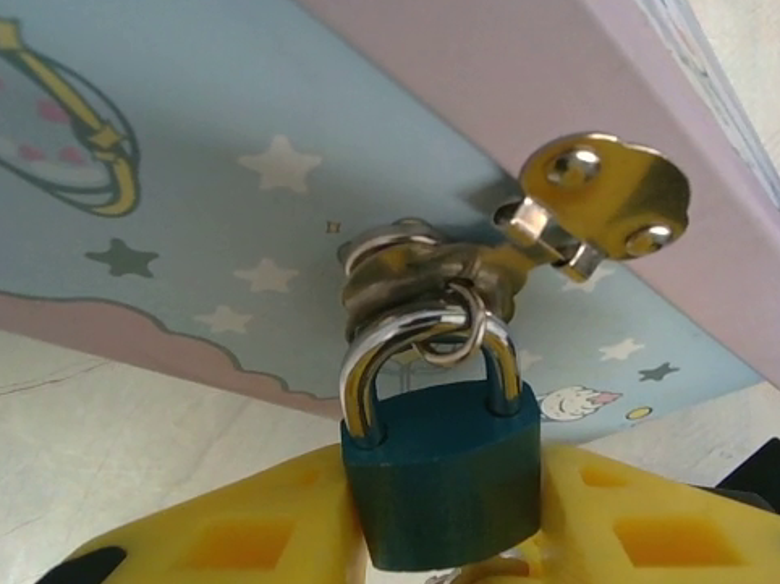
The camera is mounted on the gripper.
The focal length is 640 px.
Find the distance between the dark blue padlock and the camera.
~7.5 centimetres

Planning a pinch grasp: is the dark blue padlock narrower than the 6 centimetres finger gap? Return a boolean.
True

